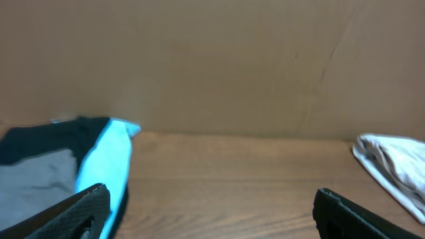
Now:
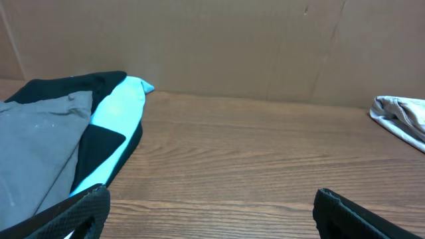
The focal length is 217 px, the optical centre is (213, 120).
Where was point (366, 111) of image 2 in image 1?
[349, 146]
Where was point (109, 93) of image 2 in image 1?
[93, 146]
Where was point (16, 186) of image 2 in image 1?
out of view
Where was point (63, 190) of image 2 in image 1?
out of view
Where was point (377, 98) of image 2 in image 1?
[361, 138]
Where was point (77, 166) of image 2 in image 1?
out of view
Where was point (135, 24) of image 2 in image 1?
[119, 71]
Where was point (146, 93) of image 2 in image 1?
[132, 137]
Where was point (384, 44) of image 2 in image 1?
[372, 85]
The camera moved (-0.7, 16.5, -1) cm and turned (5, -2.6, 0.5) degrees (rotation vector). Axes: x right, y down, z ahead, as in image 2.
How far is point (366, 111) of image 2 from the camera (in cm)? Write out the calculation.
In image 1: (349, 146)
Lens distortion: small
With the camera's turn undone = (349, 146) rotated by (-5, 2.6, -0.5) degrees = (366, 165)
Shift in y = 165 - 111 = 54 px
Pixels from centre = 165 - 120 = 45 px
Depth = (focal length * move down - pixels from centre * move ahead) / shift = (217 * 16.5 - 45 * (-1)) / 54 = (3580.5 - (-45)) / 54 = 3625.5 / 54 = 67.1 cm
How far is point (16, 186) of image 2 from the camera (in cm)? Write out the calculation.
In image 1: out of view, so can't triangulate
Depth by eye: about 23.4 cm
